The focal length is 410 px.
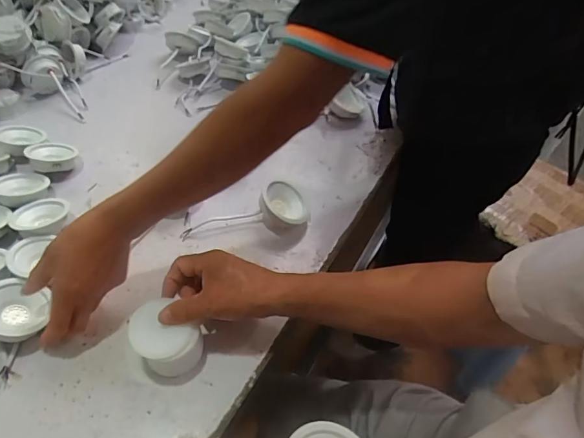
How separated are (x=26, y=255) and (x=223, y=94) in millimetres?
458

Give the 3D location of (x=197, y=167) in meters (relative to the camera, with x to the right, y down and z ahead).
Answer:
(-0.086, -0.046, 0.358)

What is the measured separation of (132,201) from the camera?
36.2 centimetres

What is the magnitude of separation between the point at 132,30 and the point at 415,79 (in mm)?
727

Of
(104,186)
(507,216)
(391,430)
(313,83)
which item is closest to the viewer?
(313,83)

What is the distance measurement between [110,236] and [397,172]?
44.6cm

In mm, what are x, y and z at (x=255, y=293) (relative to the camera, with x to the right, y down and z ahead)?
(-35, 70, 379)

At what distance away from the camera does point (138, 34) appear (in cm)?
92.0

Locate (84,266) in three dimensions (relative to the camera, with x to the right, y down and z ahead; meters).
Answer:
(-0.196, 0.045, 0.366)

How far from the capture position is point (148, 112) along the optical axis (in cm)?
69.9

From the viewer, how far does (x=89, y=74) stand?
77.3 centimetres

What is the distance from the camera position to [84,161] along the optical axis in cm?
59.9

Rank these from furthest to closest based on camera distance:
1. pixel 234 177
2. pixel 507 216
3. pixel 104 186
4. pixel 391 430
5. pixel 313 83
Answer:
pixel 507 216, pixel 104 186, pixel 391 430, pixel 234 177, pixel 313 83

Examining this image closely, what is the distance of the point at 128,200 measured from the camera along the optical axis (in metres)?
0.362

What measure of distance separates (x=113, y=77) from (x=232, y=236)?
485 mm

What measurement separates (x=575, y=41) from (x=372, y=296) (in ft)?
1.250

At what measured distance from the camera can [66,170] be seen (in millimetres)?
570

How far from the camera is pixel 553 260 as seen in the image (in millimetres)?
343

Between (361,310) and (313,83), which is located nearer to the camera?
(313,83)

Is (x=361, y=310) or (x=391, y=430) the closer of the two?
(x=361, y=310)

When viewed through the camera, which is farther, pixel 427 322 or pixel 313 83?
pixel 427 322

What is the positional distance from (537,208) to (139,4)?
994 mm

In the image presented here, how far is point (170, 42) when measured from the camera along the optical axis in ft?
2.619
